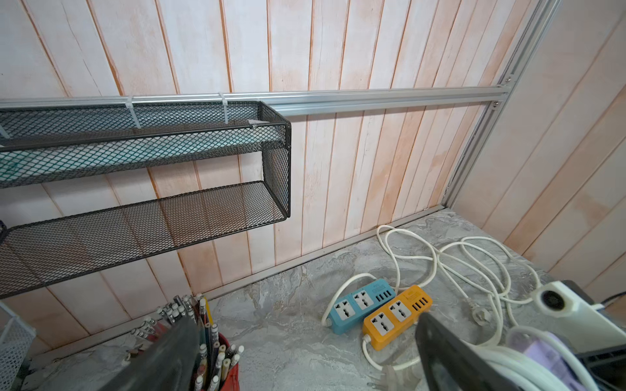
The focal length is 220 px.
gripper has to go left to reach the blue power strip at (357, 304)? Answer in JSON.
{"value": false}
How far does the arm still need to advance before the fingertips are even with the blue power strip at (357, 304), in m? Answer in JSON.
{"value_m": 0.257}
